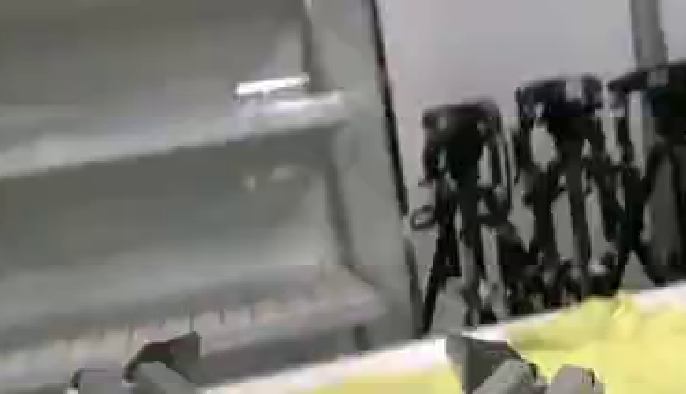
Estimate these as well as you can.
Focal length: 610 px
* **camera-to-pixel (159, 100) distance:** 54 inches
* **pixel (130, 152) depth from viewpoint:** 39 inches
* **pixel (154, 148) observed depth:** 40 inches
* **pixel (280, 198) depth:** 56 inches
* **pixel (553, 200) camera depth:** 52 inches
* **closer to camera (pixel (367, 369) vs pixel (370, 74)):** pixel (367, 369)
